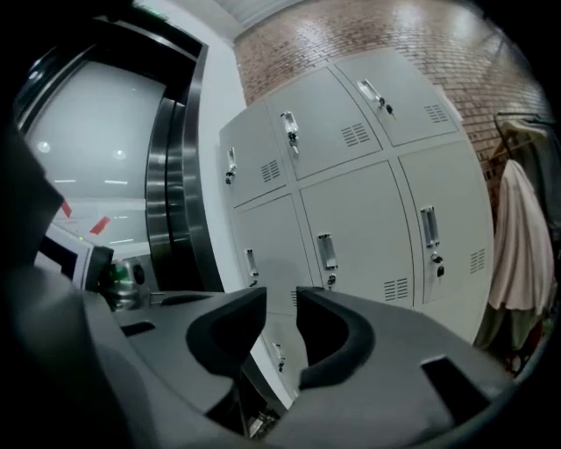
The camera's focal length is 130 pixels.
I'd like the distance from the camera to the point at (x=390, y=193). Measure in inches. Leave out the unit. 11
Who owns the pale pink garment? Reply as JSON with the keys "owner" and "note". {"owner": null, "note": "The photo can't show who owns the garment."}
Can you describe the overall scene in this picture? A wide-angle view shows a bank of pale grey metal doors with handles, keys and vent slots, in front of a brick surface. Clothes hang on the right, and a dark-framed glass panel is on the left. The dark jaws of a gripper reach in from the bottom.
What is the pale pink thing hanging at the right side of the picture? A piece of clothing
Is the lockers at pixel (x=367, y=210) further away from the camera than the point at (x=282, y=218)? nope
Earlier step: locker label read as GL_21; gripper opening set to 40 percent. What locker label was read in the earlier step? GL_21
